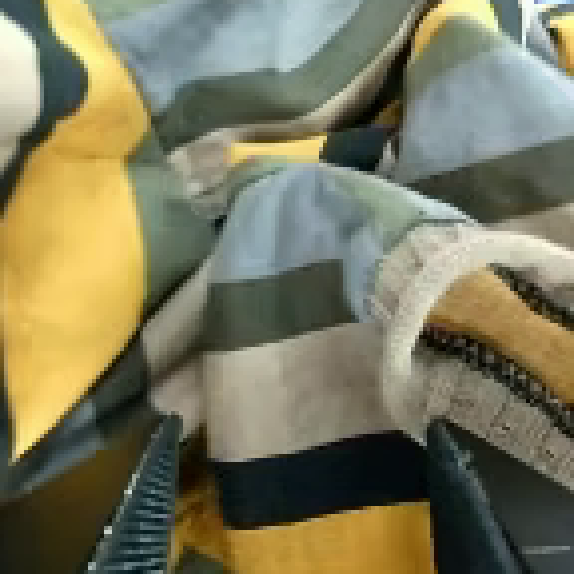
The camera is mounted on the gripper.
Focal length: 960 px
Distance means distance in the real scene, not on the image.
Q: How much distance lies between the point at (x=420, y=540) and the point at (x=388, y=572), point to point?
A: I'd say 0.8 cm.
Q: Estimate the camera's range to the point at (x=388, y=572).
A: Close to 10.4 cm.
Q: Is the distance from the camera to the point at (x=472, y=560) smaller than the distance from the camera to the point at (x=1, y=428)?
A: yes
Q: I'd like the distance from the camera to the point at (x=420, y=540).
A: Around 11.0 cm.
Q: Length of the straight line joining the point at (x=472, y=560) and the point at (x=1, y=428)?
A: 7.1 cm
